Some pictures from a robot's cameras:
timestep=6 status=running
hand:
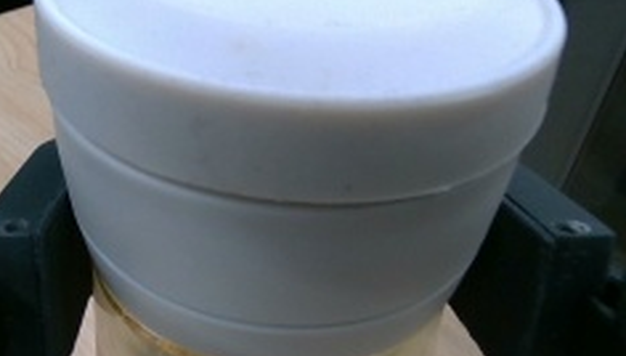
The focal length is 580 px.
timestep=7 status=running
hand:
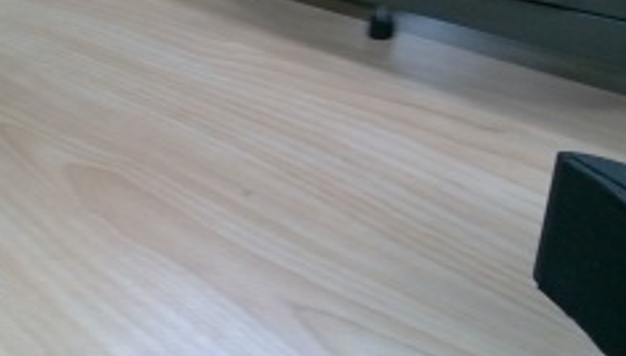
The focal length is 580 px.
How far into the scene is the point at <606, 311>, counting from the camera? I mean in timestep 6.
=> 2.9 inches.
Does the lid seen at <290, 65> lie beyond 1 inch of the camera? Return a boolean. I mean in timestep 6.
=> True
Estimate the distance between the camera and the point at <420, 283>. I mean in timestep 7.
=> 8.0 inches.
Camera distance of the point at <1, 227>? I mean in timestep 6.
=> 2.5 inches.
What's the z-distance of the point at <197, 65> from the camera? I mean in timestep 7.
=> 12.4 inches.
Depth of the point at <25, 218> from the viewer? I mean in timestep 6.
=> 2.6 inches.
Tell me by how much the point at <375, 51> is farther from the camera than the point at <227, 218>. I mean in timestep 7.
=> 3.8 inches.
